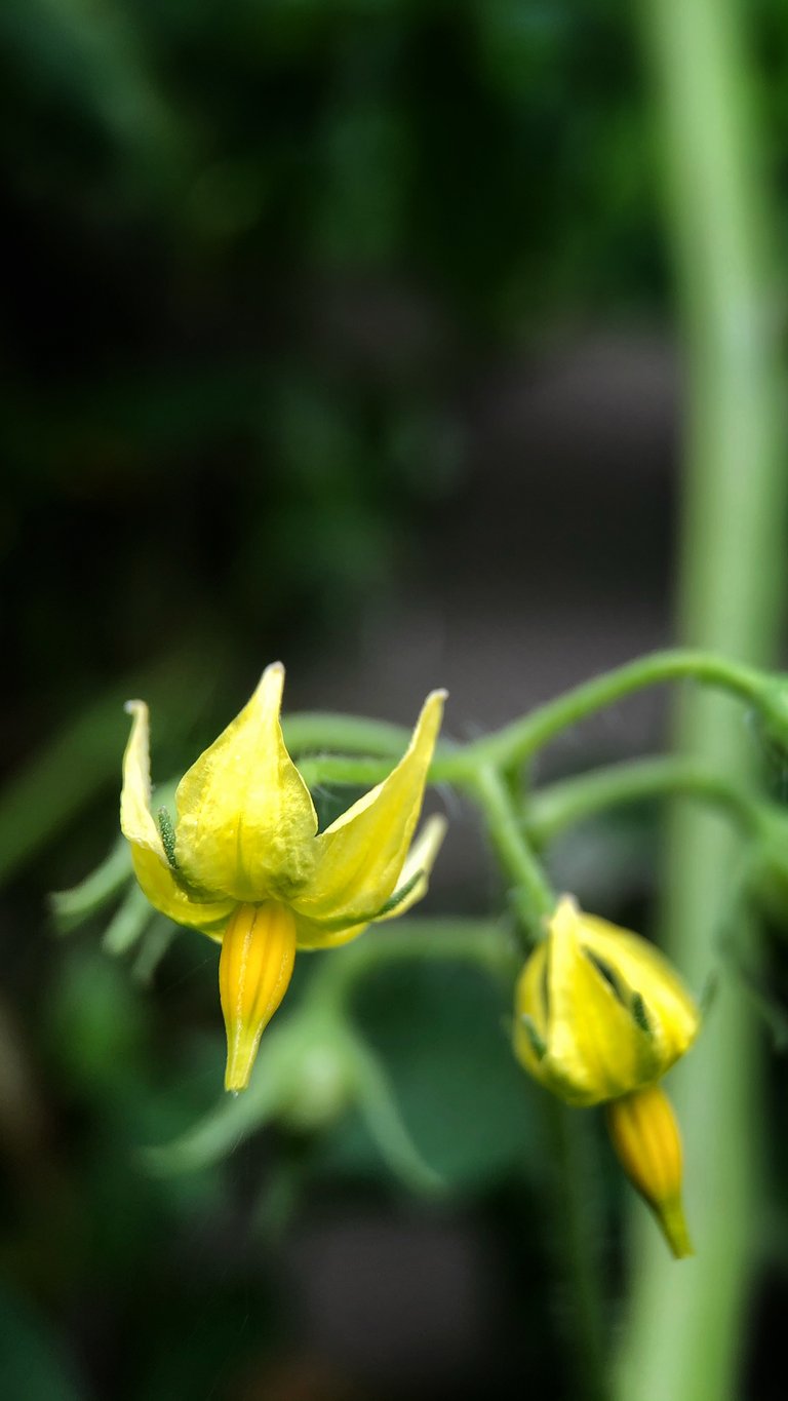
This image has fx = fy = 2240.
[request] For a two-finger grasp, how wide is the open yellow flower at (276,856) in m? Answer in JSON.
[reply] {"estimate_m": 0.014}
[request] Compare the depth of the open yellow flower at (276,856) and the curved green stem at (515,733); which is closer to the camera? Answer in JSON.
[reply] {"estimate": "open yellow flower"}
